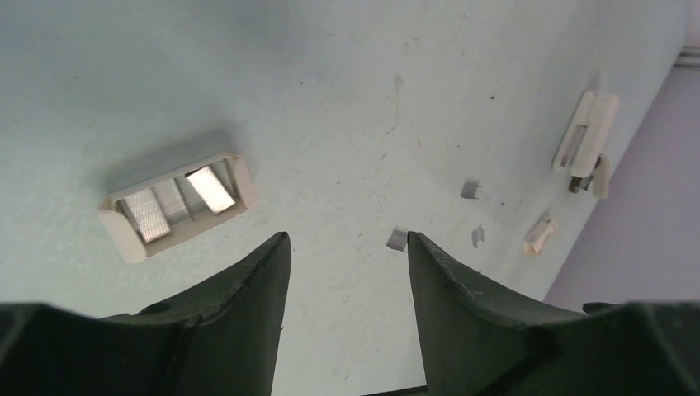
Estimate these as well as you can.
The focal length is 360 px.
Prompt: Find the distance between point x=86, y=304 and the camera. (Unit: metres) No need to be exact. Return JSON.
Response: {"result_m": 0.17}

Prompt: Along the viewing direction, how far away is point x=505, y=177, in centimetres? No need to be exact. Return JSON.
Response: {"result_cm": 39}

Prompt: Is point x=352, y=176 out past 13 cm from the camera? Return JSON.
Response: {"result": true}

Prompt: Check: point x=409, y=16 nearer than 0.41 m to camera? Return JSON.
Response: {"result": true}

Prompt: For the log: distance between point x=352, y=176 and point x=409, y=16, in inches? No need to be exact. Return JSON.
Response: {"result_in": 4}

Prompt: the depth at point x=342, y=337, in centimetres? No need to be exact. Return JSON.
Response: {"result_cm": 31}

